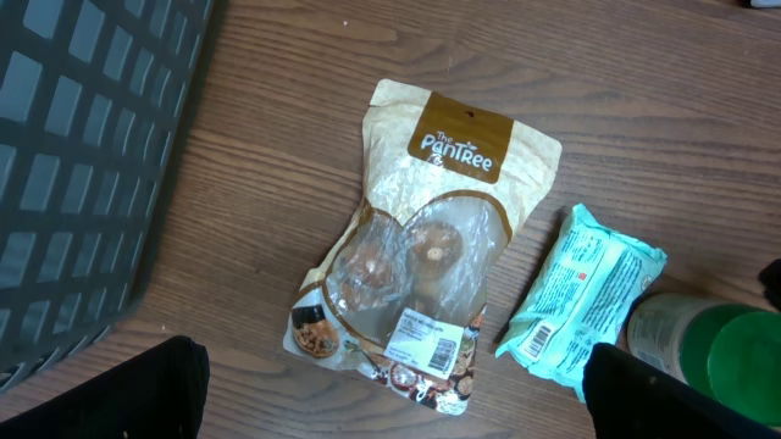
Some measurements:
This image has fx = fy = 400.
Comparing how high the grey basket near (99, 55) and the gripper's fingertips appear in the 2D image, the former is higher.
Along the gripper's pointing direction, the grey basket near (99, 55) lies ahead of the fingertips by 133 mm.
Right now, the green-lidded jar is 230 mm from the gripper tips.
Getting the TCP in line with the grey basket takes 140 mm left and 61 mm up.
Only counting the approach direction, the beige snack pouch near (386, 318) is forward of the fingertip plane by 150 mm.
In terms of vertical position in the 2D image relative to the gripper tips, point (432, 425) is further down.
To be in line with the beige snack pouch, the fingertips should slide 4 mm left.
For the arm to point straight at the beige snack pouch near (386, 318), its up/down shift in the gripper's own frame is 113 mm down.
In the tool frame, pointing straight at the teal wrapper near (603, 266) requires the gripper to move down.
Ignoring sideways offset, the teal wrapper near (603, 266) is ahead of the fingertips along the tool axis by 169 mm.
